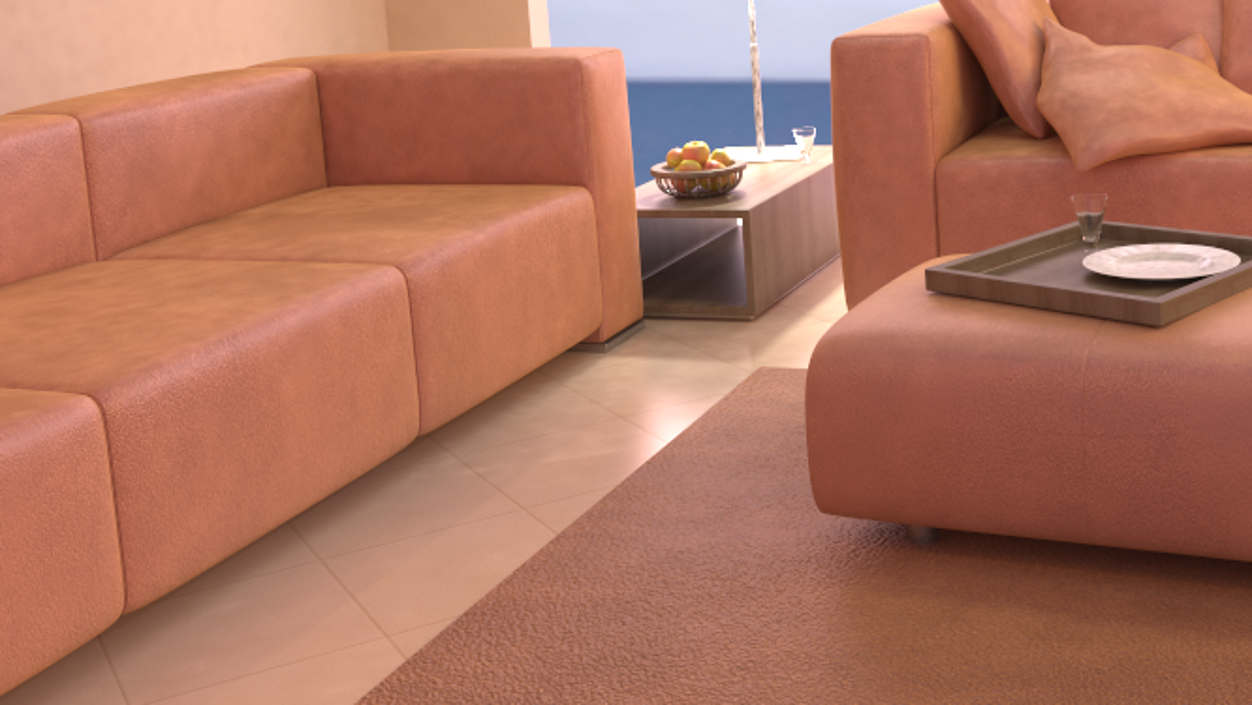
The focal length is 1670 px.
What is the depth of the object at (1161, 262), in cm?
260.4
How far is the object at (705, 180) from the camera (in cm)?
406.8
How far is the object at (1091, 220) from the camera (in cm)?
278.0
